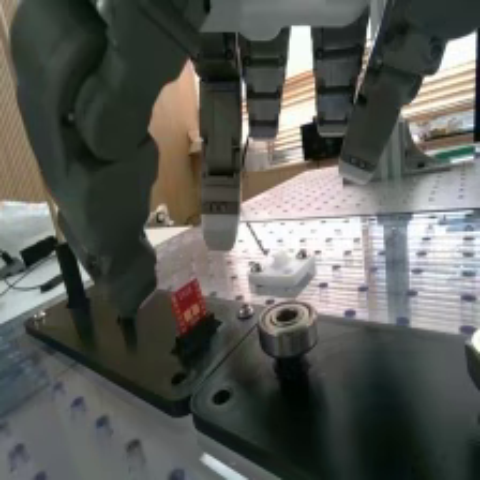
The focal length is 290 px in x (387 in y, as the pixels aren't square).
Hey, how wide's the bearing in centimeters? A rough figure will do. 2
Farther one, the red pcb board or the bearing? red pcb board
